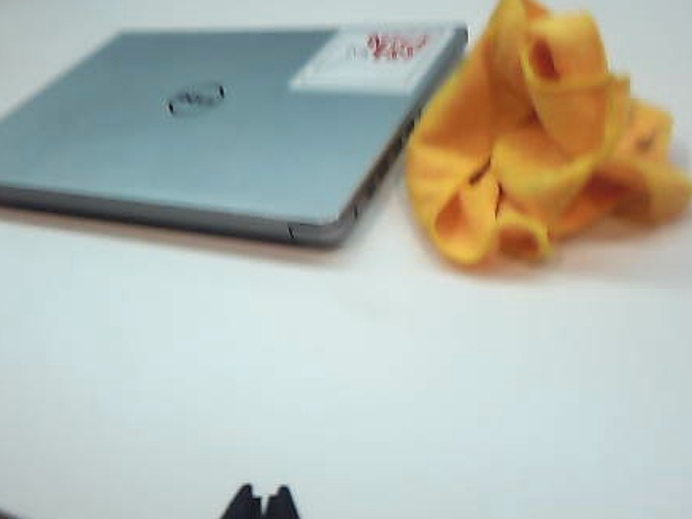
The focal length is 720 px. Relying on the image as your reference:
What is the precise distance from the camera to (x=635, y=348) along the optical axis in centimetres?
28.5

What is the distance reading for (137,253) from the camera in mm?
405

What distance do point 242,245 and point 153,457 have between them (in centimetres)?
13.1

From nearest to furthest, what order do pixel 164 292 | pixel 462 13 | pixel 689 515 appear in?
1. pixel 689 515
2. pixel 164 292
3. pixel 462 13

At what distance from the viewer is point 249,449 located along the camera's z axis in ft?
0.940

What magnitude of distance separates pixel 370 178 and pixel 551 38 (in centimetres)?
11.3

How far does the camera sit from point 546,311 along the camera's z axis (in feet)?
1.012

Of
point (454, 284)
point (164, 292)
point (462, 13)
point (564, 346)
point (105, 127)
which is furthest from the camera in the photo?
point (462, 13)

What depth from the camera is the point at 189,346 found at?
1.109 feet

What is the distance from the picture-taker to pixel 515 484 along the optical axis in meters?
0.253

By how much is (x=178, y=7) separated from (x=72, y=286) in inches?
16.26

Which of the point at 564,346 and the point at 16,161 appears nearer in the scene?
the point at 564,346

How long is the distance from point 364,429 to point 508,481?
5.8cm

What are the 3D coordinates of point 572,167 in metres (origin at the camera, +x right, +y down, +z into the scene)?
(0.097, -0.040, 0.312)

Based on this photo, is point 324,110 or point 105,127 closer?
point 324,110

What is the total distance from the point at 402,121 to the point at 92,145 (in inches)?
8.25

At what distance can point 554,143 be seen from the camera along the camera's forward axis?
34.8cm

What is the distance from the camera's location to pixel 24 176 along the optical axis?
0.459 meters

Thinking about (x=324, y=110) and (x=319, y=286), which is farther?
(x=324, y=110)

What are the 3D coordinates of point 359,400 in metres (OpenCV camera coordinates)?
(0.005, 0.057, 0.294)

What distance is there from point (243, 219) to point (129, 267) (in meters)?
0.072

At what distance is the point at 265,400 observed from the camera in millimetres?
304

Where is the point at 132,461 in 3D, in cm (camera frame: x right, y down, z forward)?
(-8.6, 8.2, 29.5)
